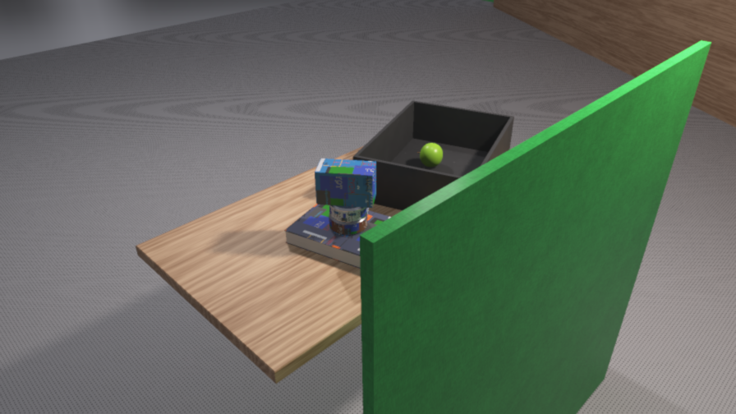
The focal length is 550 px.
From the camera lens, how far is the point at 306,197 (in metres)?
1.398

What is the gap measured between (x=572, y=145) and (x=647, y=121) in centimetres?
31.8

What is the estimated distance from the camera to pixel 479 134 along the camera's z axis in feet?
5.205

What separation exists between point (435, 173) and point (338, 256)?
0.293 m

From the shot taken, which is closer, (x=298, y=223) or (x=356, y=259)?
(x=356, y=259)

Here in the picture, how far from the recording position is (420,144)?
1.651 m

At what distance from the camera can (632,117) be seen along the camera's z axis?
38.66 inches

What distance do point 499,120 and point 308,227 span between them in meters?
0.656

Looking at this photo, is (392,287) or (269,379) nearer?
(392,287)

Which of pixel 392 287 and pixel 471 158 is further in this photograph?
pixel 471 158

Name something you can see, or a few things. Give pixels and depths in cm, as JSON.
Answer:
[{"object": "box", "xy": [346, 182], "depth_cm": 113.4}]

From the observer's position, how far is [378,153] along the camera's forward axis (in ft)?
4.755

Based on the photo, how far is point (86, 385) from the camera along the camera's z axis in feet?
5.584

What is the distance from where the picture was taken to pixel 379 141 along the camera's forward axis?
143.7 cm

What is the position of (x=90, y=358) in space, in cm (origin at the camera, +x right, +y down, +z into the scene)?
(-89.9, 49.2, 179.6)

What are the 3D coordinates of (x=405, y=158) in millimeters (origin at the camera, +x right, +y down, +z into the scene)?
(106, -136, 1569)

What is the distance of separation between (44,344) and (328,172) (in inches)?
52.75

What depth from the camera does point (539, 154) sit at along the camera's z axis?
76.2 centimetres
